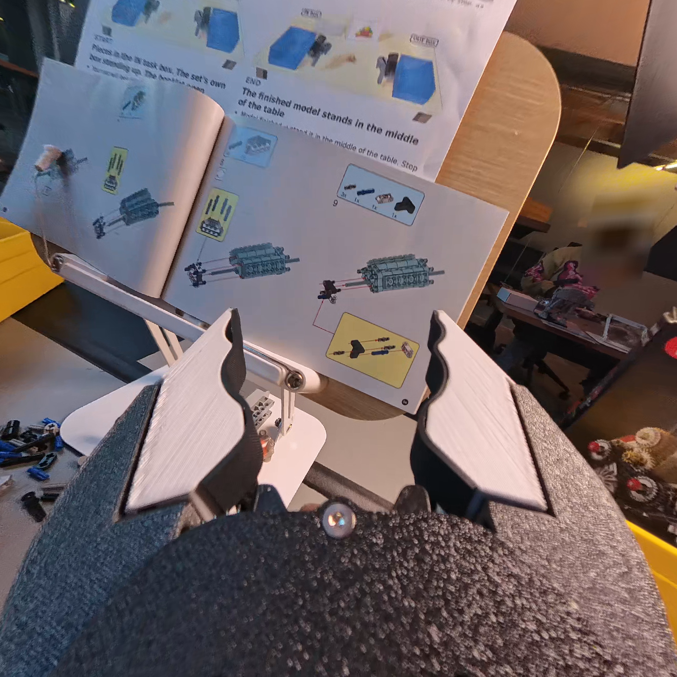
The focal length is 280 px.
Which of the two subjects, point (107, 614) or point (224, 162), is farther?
point (224, 162)

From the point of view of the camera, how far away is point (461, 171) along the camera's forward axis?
0.527 ft

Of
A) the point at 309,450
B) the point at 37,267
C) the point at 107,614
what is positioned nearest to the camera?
the point at 107,614

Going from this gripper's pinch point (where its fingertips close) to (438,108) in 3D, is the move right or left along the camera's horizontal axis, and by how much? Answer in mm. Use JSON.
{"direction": "right", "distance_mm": 56}

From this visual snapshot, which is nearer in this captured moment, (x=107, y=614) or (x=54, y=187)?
(x=107, y=614)

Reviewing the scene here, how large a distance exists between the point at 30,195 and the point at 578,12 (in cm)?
380.5

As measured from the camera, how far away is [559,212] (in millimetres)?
2845

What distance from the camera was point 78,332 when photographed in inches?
14.87

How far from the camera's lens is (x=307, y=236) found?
0.170 metres

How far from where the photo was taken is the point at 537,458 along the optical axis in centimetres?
6.7

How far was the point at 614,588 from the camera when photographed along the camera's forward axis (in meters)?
0.047

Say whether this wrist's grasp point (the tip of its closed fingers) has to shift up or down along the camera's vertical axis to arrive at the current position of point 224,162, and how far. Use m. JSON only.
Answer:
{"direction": "up", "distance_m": 0.096}

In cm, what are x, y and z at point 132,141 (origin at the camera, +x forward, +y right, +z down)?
(18.5, -13.4, -12.8)

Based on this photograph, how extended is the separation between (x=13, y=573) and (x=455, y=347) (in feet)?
0.981

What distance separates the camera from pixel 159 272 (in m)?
0.184

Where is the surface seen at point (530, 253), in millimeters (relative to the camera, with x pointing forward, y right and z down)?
(2986, 2022, -891)

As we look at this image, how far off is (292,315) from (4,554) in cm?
24.7

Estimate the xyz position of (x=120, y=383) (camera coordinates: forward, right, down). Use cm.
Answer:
(32.7, -25.2, 5.2)

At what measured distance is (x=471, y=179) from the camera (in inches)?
6.30

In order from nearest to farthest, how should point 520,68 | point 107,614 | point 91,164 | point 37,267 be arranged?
point 107,614
point 520,68
point 91,164
point 37,267

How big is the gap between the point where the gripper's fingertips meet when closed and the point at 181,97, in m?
0.161

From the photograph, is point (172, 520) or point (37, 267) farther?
point (37, 267)

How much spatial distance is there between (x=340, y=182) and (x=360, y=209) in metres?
0.020

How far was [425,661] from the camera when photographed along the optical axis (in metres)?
0.038

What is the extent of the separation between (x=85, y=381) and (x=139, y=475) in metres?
0.348

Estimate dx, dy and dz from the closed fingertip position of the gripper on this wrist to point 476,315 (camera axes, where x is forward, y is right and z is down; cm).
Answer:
(180.3, 95.3, -14.5)
